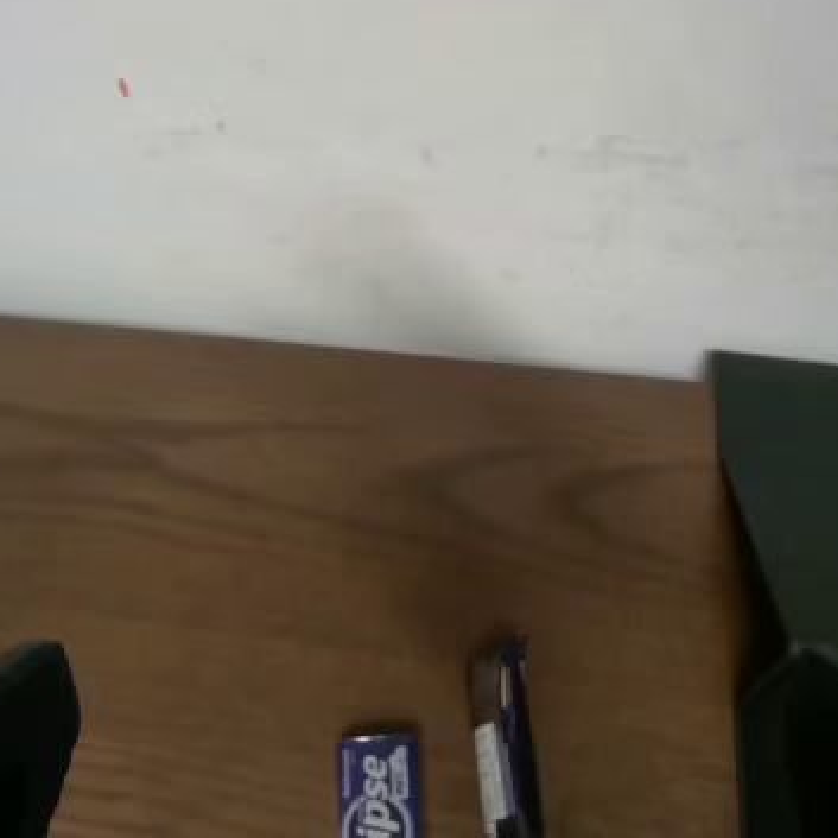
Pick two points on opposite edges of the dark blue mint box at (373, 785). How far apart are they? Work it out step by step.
Real size ≈ 3.6 cm
Edge pixels: (340, 785), (419, 785)
Size in the image = 419 - 340 = 79 px
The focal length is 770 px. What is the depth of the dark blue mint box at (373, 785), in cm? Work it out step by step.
Depth = focal length · real size / size in the image = 770 · 3.6 / 79 = 35.1 cm
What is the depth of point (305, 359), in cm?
54.1
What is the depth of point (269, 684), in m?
0.408
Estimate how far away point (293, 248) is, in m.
0.517
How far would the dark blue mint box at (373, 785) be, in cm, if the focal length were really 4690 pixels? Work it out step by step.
Depth = focal length · real size / size in the image = 4690 · 3.6 / 79 = 213.7 cm
